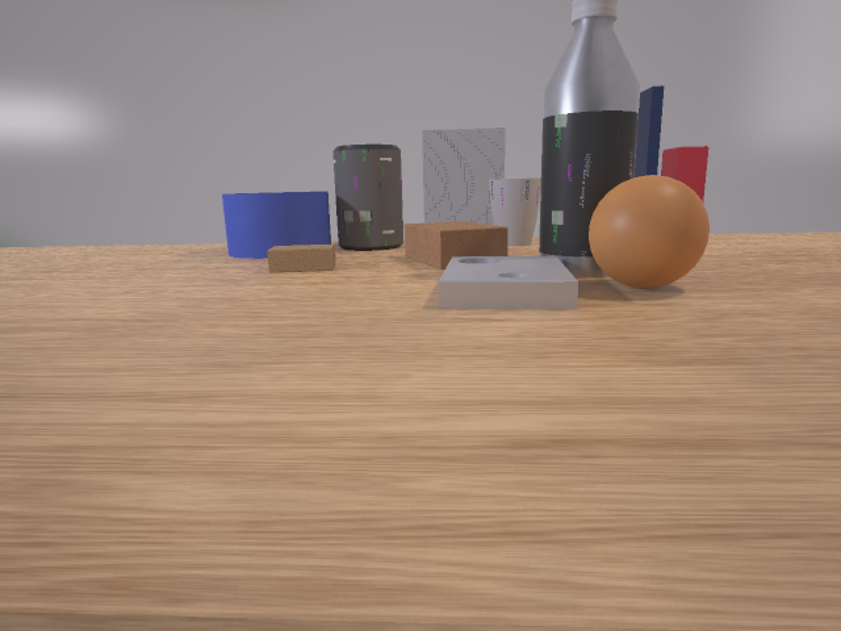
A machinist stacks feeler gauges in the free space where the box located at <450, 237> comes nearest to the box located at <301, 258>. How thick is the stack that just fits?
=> 2.9 inches
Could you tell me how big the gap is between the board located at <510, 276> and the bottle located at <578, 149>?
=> 0.2 inches
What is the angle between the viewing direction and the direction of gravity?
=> 76 degrees
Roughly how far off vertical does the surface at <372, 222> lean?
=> 0 degrees
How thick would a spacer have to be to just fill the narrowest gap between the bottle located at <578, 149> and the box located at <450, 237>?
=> 1.3 inches
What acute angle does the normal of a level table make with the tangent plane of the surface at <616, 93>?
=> 0 degrees
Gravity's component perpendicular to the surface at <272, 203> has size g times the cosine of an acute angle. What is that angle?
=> 90 degrees
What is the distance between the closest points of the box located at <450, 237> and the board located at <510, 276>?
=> 1.5 inches
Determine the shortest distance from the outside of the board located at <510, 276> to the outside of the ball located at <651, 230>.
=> 0.7 inches
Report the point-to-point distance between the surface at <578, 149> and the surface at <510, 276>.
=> 4.6 inches
